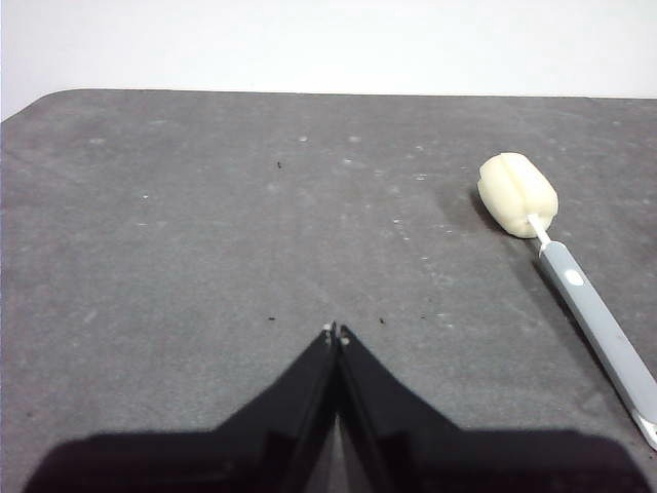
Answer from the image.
Estimate depth: the handle. The handle sits about 10.2 in away.
Estimate depth: the sponge. The sponge sits about 15.4 in away.
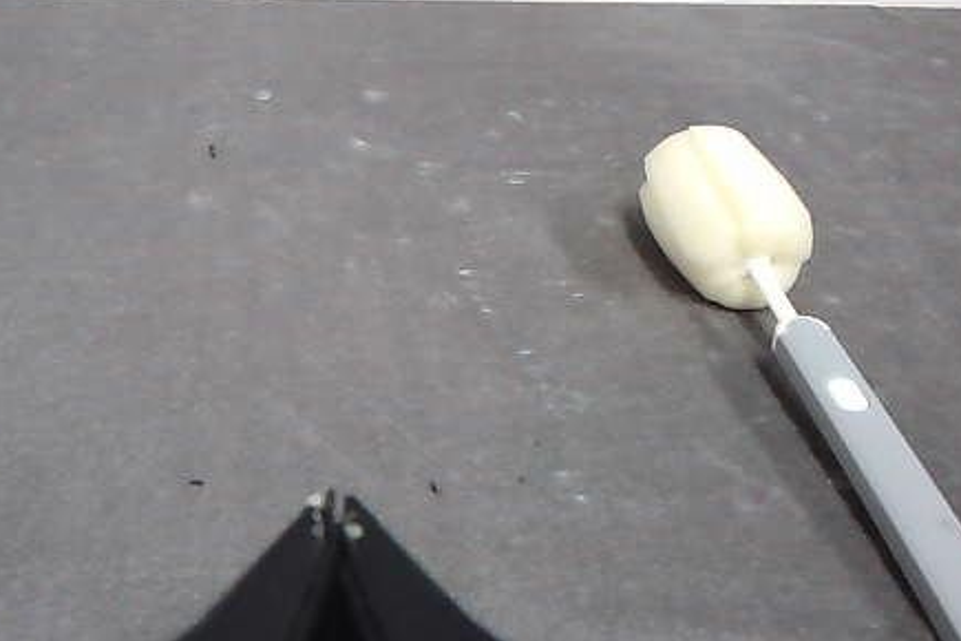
Estimate depth: the sponge. The sponge sits about 15.4 in away.
